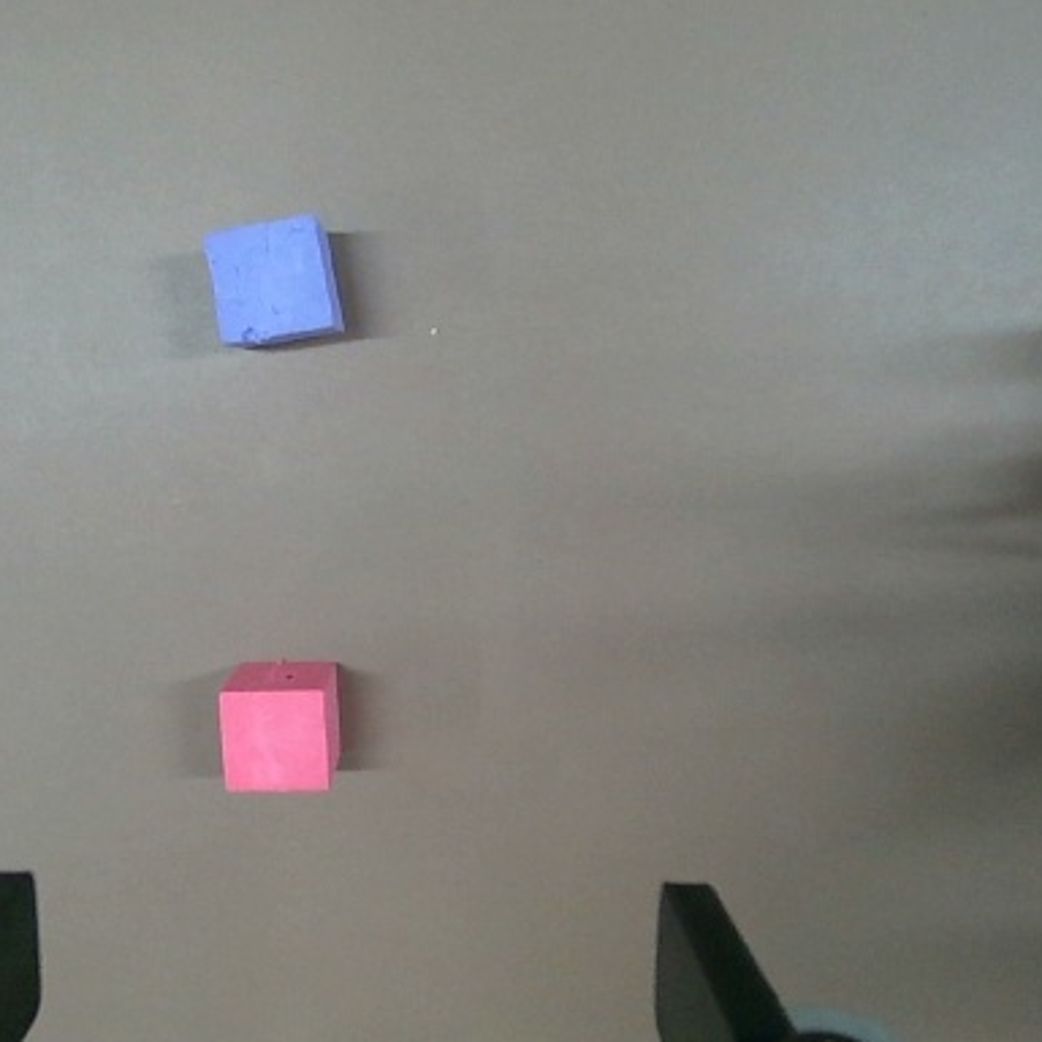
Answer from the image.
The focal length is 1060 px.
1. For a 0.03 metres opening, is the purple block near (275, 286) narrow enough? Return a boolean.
False
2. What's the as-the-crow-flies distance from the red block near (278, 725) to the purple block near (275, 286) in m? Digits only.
0.242
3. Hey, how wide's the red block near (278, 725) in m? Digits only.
0.069
